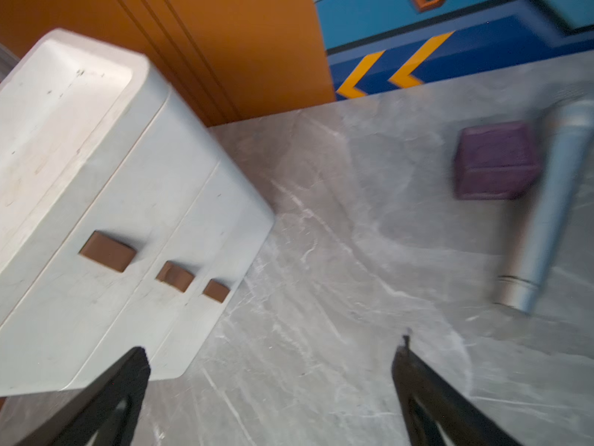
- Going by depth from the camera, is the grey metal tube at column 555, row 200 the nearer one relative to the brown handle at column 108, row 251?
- no
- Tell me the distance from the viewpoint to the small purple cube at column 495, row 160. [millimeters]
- The depth is 270 mm.
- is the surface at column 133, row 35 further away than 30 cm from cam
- yes
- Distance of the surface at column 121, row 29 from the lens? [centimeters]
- Roughly 39.8 cm.
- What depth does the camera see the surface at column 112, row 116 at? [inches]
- It's 6.6 in away.
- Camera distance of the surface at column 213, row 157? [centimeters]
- It's 24.7 cm away.
